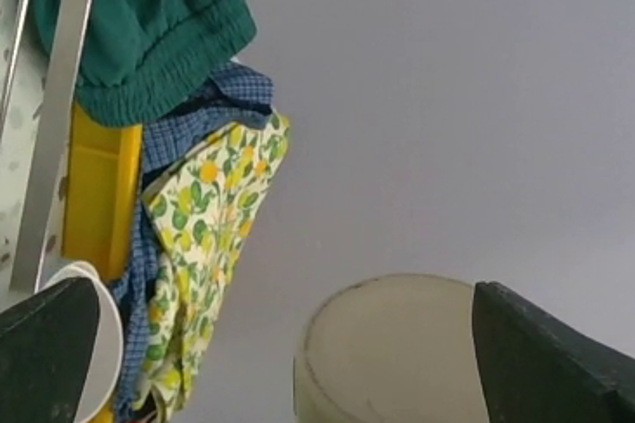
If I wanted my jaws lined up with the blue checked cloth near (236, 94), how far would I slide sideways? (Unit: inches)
Left: 2.3in.
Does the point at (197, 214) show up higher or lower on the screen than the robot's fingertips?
Higher.
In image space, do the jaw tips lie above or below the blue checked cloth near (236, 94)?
Below.
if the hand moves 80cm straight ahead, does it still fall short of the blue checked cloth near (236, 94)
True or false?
False.
